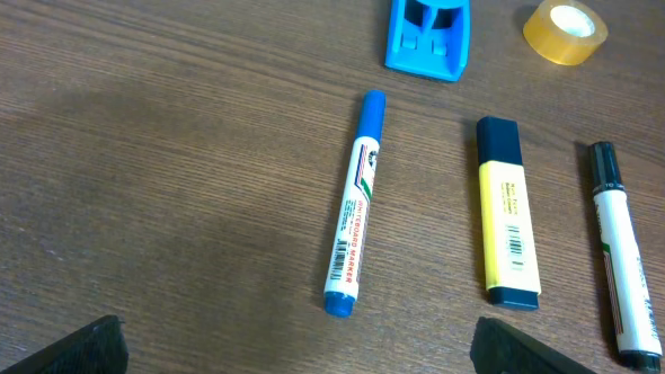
Q1. In image pixel coordinates, with x growing rightward, does the black-capped marker at (619, 265) have a smaller x value than the blue marker at (354, 203)? Return JSON.
A1. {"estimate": "no"}

Q2. Looking at this photo, which side of the blue marker at (354, 203) holds the black-capped marker at (619, 265), right or left? Return JSON.
A2. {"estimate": "right"}

